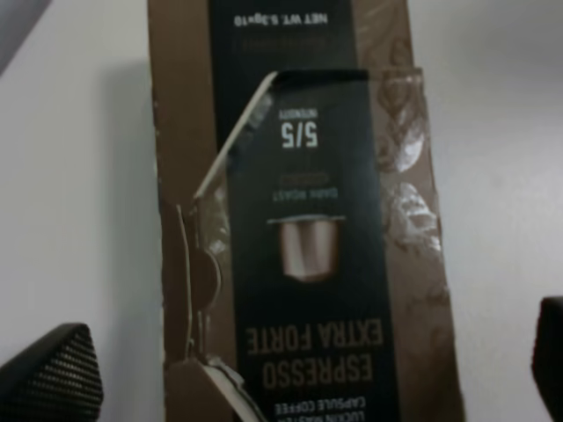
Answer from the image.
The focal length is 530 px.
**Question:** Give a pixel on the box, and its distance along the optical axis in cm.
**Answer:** (303, 221), 12.6 centimetres

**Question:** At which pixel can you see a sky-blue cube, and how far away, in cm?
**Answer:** I don't see the sky-blue cube anywhere in the frame.

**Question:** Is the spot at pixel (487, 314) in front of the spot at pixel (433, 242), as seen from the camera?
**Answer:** No

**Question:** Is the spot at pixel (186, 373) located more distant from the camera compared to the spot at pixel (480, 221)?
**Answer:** No

